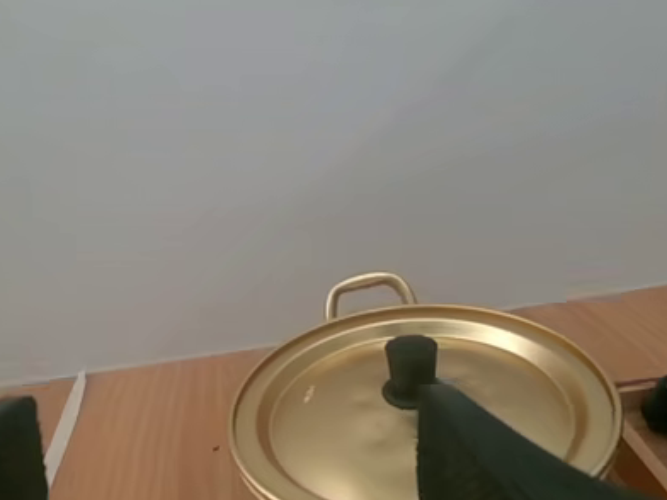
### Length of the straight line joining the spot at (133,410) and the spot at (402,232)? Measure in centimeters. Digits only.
23.2

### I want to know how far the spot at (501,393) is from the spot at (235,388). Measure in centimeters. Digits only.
23.1

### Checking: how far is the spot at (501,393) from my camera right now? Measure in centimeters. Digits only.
29.5

